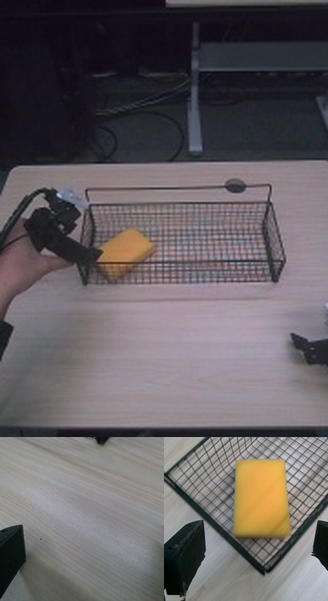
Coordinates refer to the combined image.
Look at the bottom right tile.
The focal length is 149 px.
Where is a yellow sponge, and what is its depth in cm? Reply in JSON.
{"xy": [260, 498], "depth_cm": 18.8}
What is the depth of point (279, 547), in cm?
20.5
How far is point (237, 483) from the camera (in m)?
0.195
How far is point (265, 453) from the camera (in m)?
0.244
